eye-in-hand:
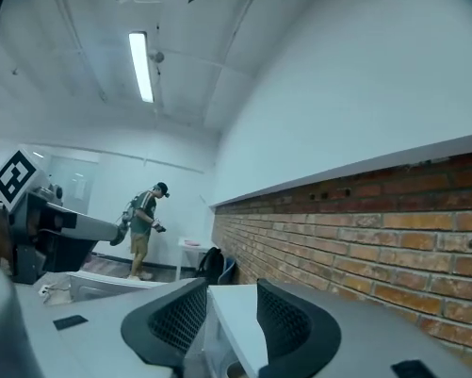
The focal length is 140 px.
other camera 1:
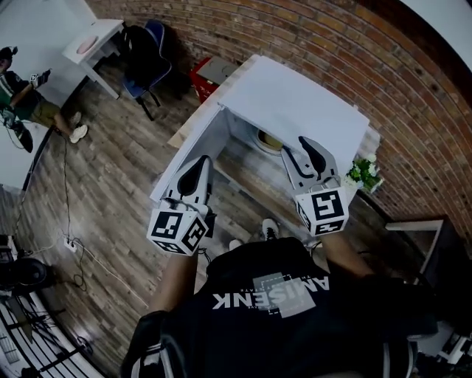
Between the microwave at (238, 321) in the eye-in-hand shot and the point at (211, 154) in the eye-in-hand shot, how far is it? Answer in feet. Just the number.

10

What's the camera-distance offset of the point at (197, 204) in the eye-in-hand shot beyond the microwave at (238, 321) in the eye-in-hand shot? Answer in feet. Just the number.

9

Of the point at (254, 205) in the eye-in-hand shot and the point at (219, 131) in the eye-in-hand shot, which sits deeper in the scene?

point at (219, 131) in the eye-in-hand shot

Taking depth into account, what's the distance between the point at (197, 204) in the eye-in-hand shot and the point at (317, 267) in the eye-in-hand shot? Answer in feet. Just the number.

8

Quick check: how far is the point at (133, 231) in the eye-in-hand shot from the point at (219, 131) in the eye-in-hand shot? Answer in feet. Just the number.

9

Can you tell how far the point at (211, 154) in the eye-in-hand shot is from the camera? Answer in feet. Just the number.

10

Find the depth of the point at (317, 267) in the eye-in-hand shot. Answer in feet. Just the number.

2

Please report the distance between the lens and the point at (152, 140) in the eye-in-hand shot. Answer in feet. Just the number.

9

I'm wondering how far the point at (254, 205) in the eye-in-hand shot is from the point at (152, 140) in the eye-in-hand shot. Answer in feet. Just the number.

9

